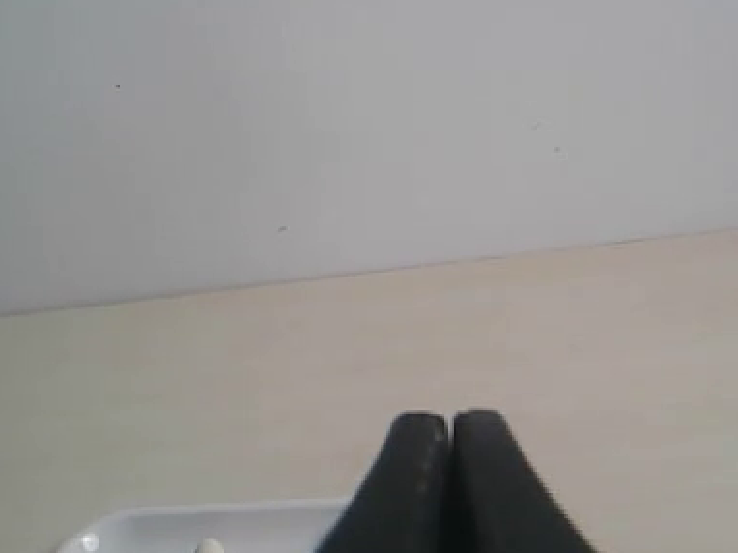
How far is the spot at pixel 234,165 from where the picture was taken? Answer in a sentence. The depth of the spot at pixel 234,165 is 68 centimetres.
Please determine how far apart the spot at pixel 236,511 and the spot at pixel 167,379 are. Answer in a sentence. Measured in 3D, the distance from the spot at pixel 236,511 to the spot at pixel 167,379 is 16 centimetres.
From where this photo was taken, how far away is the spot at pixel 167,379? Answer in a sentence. In camera coordinates, the spot at pixel 167,379 has a depth of 61 centimetres.
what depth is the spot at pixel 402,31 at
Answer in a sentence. The depth of the spot at pixel 402,31 is 63 centimetres.
